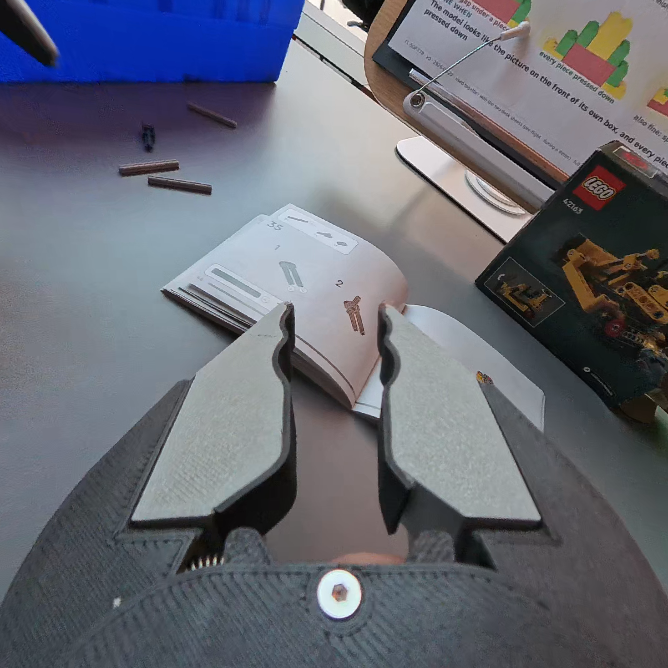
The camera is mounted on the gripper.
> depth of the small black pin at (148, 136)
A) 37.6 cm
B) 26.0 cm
B)
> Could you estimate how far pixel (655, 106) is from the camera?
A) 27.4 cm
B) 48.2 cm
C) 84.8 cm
A)
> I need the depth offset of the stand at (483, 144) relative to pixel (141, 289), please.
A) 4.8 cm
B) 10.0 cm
B)
